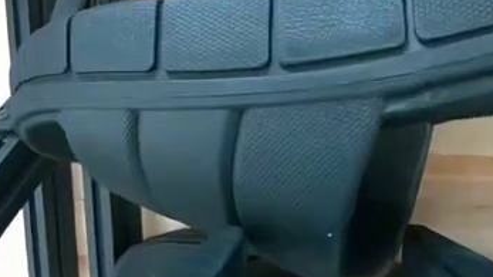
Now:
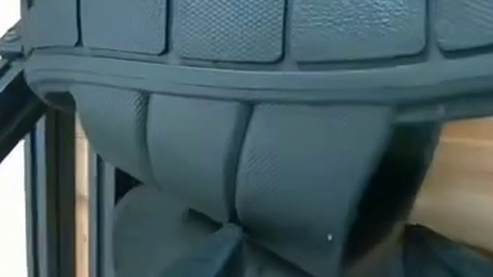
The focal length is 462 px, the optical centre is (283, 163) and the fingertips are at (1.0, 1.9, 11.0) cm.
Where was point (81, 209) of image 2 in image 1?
[83, 270]
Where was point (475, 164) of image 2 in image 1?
[461, 200]
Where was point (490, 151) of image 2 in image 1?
[475, 186]
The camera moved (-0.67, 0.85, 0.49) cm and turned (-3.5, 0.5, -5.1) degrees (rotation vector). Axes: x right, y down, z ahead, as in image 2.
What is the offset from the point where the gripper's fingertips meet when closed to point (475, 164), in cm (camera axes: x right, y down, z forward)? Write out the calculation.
Same point in image 1: (461, 200)
Lens distortion: small
With the camera's turn undone = (461, 200) rotated by (3.5, -0.5, 5.1) degrees = (453, 187)
Shift in y = 187 - 164 = 23 px
Pixels from centre = 187 - 163 = 24 px
Depth = (focal length * move down - pixels from centre * move ahead) / shift = (462 * 0.85 - 24 * 0.49) / 23 = (392.7 - 11.76) / 23 = 380.94 / 23 = 16.6 cm
Right of the camera = (x - centre x) * depth / focal length = (475 - 283) * 16.6 / 462 = 6.9 cm
Down from the camera = (y - centre y) * depth / focal length = (164 - 163) * 16.6 / 462 = 0.0 cm
From the fingertips = (right, down, depth) - fingertips = (6.9, 0.0, 16.6) - (1.0, 1.9, 11.0) = (5.9, -1.9, 5.6) cm
If I closed now, would that point be between the fingertips? no
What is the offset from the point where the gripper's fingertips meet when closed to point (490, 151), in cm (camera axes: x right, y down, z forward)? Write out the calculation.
Same point in image 1: (475, 186)
Lens distortion: small
With the camera's turn undone = (475, 186) rotated by (3.5, -0.5, 5.1) degrees = (468, 174)
Shift in y = 174 - 151 = 23 px
Pixels from centre = 174 - 163 = 11 px
Depth = (focal length * move down - pixels from centre * move ahead) / shift = (462 * 0.85 - 11 * 0.49) / 23 = (392.7 - 5.39) / 23 = 387.31 / 23 = 16.8 cm
Right of the camera = (x - centre x) * depth / focal length = (490 - 283) * 16.8 / 462 = 7.5 cm
Down from the camera = (y - centre y) * depth / focal length = (151 - 163) * 16.8 / 462 = -0.4 cm
From the fingertips = (right, down, depth) - fingertips = (7.5, -0.4, 16.8) - (1.0, 1.9, 11.0) = (6.5, -2.3, 5.8) cm
If I closed now, would that point be between the fingertips? no
